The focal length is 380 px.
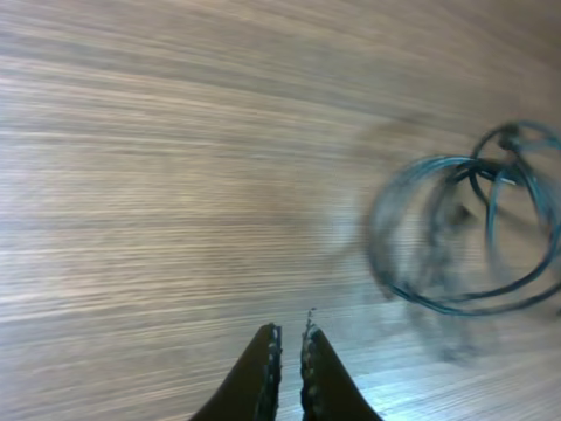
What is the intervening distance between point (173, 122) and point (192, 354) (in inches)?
6.41

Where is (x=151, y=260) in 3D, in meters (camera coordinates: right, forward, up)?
(-0.086, 0.257, -0.033)

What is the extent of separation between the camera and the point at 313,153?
31.3 centimetres

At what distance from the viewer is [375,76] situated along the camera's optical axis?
0.343 m

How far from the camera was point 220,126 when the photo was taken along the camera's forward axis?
279 millimetres

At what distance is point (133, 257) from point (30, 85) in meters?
0.119

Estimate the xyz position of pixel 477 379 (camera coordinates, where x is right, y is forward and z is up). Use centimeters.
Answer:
(21.6, 40.3, -18.5)

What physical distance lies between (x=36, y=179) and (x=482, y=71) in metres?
0.432

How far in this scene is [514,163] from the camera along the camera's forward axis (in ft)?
1.427

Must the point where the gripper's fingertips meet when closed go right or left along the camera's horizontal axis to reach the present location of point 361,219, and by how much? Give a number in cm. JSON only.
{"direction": "right", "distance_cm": 6.9}

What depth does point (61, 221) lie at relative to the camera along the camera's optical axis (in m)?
0.234

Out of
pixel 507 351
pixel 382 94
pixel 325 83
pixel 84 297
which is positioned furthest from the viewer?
pixel 507 351

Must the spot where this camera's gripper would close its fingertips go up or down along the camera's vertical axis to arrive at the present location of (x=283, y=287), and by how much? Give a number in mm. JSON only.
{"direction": "down", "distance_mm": 27}

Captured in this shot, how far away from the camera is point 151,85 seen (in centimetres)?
25.8

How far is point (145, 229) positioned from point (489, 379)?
0.400 metres

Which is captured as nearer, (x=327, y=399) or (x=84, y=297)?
(x=327, y=399)

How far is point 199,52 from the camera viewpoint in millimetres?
272

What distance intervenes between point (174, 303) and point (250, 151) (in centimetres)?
12.2

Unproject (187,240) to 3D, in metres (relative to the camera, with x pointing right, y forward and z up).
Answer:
(-0.065, 0.268, -0.021)

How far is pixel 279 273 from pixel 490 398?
30.8 centimetres

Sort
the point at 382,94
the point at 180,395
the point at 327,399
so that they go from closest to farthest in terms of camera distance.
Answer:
the point at 327,399
the point at 180,395
the point at 382,94

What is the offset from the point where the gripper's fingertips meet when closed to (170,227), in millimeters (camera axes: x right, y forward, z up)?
(-78, 168, 22)

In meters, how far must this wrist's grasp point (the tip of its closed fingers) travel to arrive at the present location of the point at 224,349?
0.200

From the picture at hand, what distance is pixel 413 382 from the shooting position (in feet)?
1.184

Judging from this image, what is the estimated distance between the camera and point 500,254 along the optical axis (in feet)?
1.385

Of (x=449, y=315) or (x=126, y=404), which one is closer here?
(x=126, y=404)

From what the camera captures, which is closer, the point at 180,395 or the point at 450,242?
the point at 180,395
